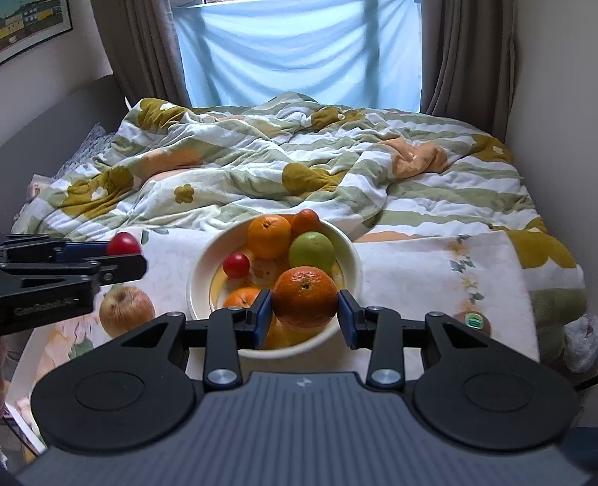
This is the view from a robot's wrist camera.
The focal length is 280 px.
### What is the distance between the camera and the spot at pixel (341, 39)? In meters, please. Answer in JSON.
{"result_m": 1.143}

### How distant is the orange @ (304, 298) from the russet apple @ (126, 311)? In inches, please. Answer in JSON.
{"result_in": 9.3}

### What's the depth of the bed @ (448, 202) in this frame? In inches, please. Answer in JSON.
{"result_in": 26.9}

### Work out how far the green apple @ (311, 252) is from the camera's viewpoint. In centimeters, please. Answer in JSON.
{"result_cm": 29.8}

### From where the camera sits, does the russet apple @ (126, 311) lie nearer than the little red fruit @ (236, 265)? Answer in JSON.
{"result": true}

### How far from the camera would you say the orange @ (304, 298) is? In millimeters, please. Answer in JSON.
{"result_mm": 123}

